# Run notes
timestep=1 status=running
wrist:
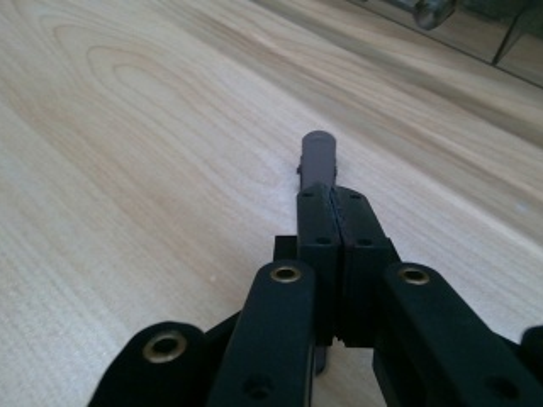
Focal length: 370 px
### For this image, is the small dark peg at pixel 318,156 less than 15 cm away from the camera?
Yes.

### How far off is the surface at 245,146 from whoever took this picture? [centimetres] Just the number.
14.6

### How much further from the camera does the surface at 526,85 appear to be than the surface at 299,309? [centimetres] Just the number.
9.1

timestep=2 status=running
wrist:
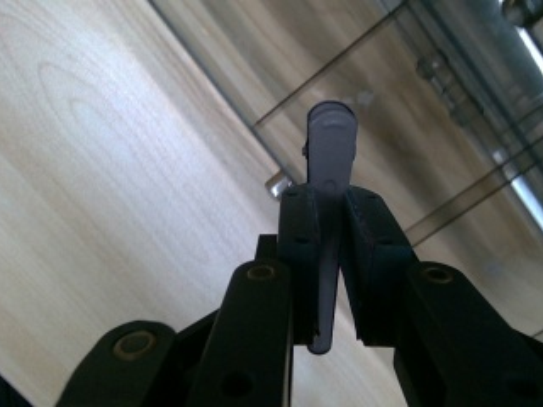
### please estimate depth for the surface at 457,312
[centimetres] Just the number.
5.9

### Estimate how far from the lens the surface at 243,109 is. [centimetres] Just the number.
18.0

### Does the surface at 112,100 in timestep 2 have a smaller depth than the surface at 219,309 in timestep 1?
No.

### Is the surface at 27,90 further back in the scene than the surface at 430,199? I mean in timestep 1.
Yes.

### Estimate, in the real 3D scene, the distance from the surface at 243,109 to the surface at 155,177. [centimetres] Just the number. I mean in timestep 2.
5.6

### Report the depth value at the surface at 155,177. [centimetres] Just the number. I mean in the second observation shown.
18.9

